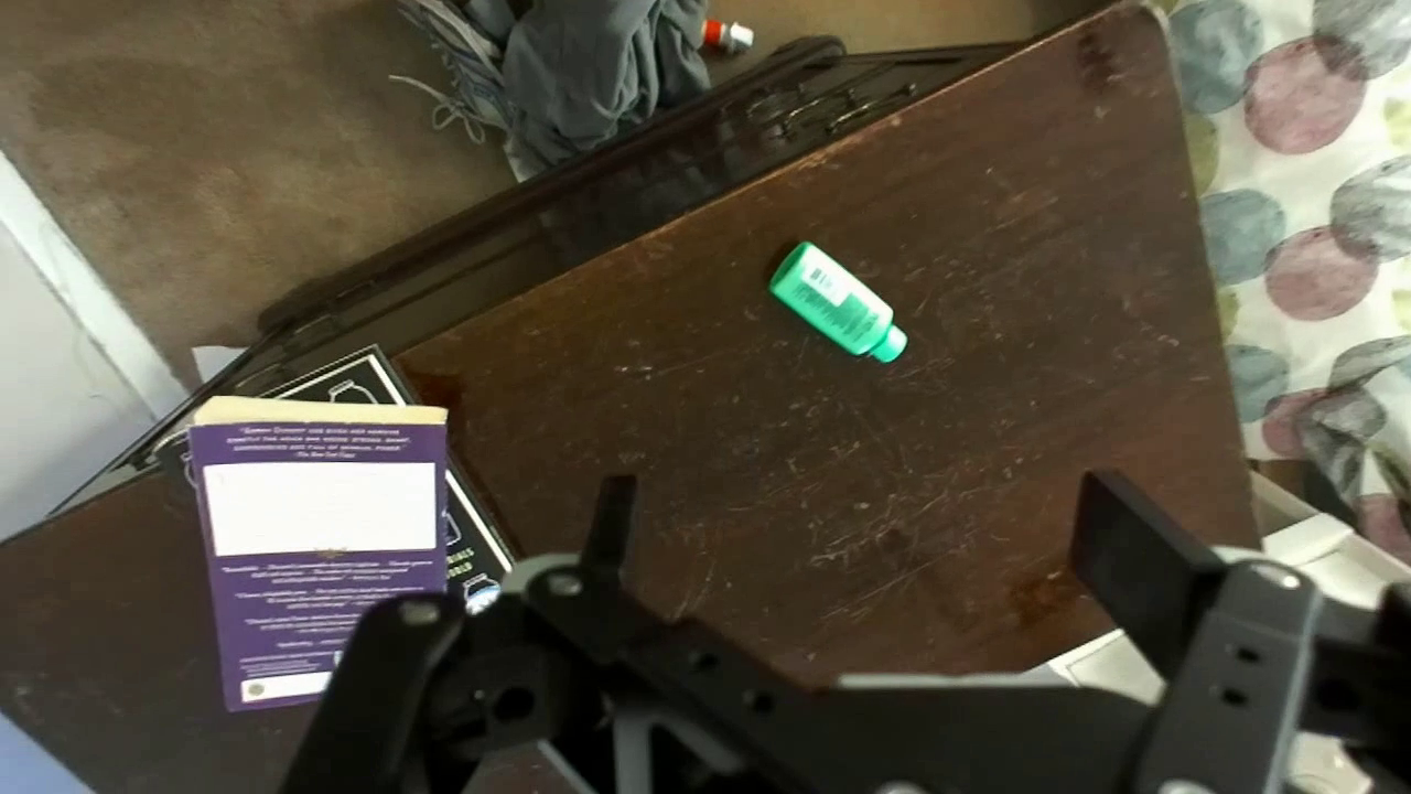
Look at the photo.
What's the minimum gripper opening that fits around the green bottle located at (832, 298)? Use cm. I'd put it at 4.1 cm.
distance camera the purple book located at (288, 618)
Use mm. It's roughly 528 mm from the lens.
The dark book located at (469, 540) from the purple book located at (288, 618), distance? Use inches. roughly 4.9 in
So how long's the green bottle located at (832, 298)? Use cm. 8.8 cm or so.
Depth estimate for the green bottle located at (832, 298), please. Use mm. The green bottle located at (832, 298) sits about 509 mm away.
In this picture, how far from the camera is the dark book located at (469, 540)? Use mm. Somewhere near 546 mm.
